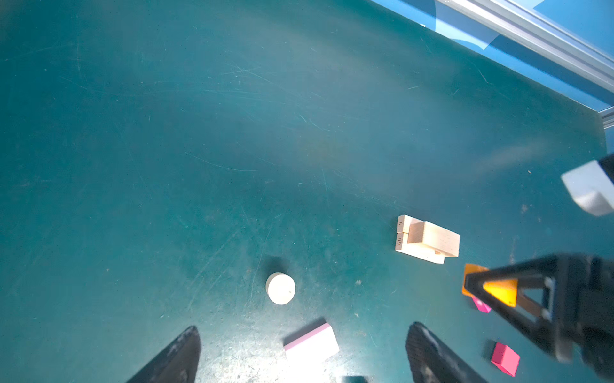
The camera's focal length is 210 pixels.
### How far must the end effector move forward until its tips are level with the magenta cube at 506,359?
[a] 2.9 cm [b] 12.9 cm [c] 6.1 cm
b

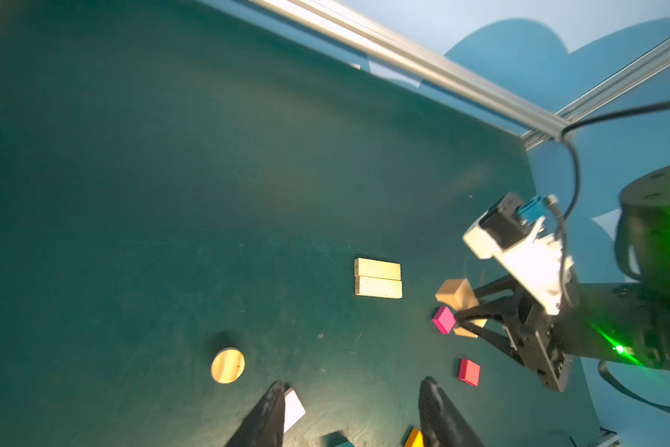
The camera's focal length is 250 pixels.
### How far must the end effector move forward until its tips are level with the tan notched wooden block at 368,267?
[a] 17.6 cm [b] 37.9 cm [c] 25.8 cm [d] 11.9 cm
c

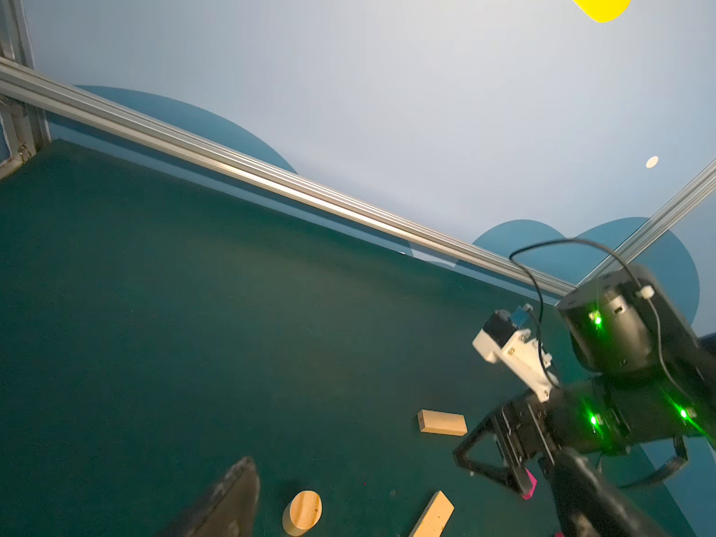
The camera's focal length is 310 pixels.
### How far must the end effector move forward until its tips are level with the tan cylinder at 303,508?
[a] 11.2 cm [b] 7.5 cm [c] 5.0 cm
a

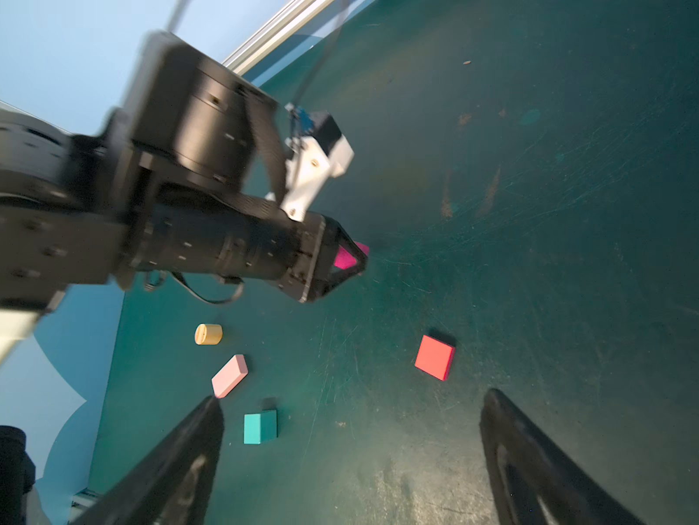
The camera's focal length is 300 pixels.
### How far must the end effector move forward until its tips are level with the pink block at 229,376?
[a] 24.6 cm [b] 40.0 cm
a

